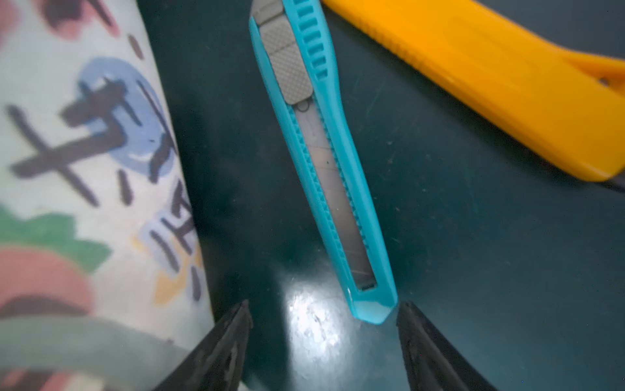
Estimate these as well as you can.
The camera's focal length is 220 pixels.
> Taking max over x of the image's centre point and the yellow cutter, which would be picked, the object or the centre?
the object
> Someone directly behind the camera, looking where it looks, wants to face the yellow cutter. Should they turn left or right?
right
